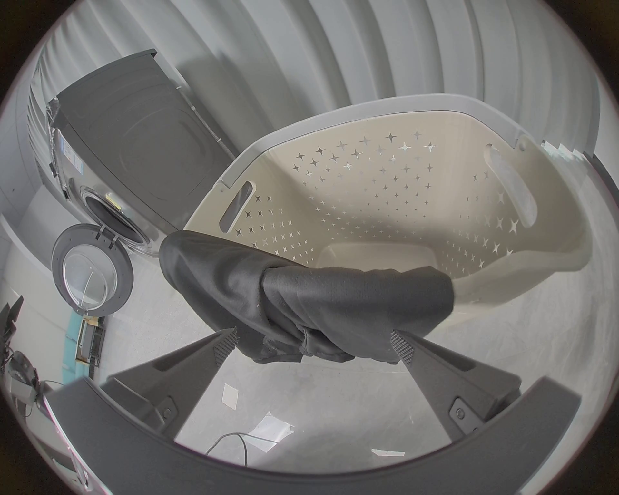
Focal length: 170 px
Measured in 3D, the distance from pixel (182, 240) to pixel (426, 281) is 21cm.
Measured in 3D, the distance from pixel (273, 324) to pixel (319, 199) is 30cm.
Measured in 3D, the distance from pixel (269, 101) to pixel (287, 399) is 97cm.
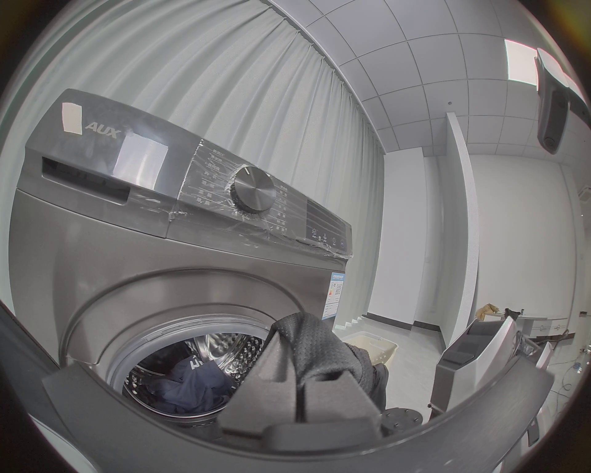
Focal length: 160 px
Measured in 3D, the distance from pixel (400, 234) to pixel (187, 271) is 254cm.
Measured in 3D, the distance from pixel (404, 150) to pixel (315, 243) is 304cm.
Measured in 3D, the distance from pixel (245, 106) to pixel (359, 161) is 142cm.
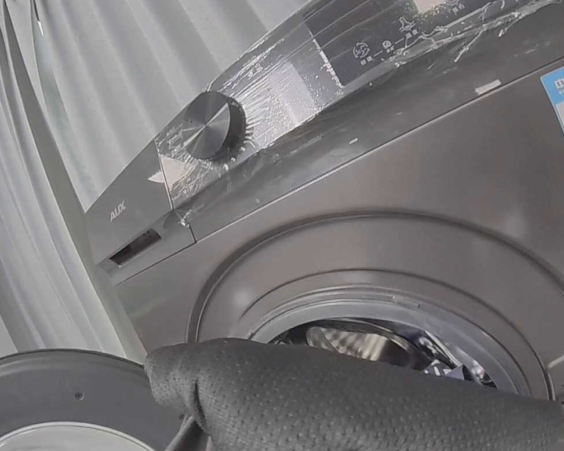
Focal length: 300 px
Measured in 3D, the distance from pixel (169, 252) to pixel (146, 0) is 106cm.
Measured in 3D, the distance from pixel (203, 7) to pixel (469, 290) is 100cm.
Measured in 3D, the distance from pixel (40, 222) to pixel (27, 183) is 23cm.
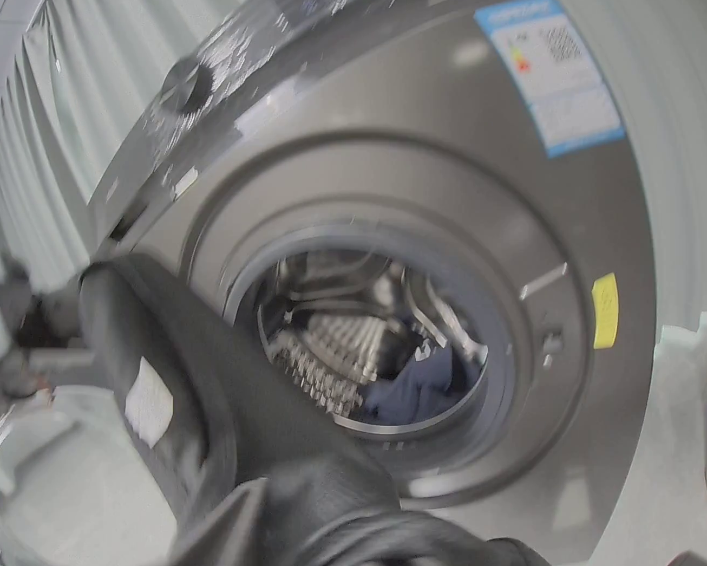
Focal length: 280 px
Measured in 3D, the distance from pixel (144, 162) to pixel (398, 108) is 27cm.
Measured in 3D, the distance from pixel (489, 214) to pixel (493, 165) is 3cm.
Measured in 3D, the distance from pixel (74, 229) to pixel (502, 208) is 156cm.
